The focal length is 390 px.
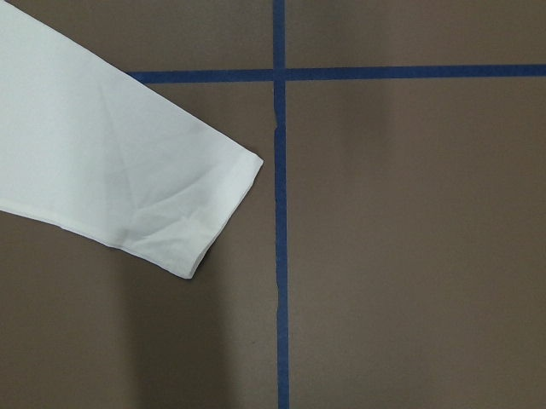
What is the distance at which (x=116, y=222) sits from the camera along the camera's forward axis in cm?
34.0

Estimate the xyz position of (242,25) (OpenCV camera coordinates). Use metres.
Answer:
(-0.026, -0.150, 0.331)

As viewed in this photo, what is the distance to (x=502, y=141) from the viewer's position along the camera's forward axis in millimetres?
339

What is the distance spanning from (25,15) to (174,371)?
13.03 inches

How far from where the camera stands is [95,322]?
1.143ft

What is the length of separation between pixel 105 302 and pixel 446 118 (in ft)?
1.10

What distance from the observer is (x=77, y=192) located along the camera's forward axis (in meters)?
0.34

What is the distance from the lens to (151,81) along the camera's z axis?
33.4 centimetres

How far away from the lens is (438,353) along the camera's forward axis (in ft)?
1.16

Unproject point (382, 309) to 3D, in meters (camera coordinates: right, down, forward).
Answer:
(0.096, 0.094, 0.349)

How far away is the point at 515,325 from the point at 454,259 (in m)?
0.08

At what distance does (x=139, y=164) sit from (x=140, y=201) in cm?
3.1

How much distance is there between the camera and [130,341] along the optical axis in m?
0.35

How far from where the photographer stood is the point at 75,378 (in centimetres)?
35.2

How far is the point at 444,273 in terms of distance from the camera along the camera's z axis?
1.139ft

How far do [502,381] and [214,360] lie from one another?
26.0cm

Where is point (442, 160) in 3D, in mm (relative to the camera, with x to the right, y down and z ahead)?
(145, -37, 340)
